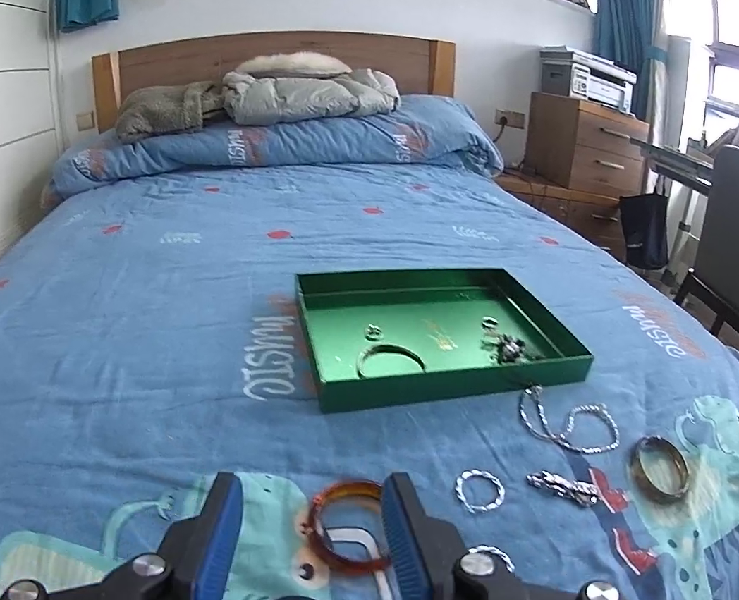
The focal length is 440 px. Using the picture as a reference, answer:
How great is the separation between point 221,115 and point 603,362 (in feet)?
4.317

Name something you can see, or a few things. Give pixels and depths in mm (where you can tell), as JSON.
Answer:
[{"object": "olive bangle", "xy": [661, 470]}, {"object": "green tray", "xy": [460, 386], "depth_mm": 395}, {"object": "silver necklace", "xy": [573, 424]}, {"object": "amber bangle", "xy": [342, 491]}, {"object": "metal bangle", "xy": [390, 363]}, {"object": "small silver ring", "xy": [479, 493]}]

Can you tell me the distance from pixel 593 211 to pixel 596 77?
0.669 metres

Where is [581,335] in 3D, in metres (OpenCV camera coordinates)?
(0.286, 0.038, 0.533)

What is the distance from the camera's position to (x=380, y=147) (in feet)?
4.632

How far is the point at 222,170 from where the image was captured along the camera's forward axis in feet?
4.220

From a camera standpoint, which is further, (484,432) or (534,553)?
(484,432)

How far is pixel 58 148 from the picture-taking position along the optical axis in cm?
152.3

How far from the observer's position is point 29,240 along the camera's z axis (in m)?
0.814

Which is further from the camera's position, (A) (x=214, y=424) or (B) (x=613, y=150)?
(B) (x=613, y=150)

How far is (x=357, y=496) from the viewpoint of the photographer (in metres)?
0.303

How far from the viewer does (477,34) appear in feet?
5.791

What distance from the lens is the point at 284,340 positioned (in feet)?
1.526

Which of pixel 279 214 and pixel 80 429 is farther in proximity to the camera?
pixel 279 214

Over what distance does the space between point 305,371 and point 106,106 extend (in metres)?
1.768

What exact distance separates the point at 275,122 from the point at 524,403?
1.227 m

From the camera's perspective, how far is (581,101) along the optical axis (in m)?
1.619

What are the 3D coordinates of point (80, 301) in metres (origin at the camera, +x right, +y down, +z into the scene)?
(-0.417, -0.012, 0.532)
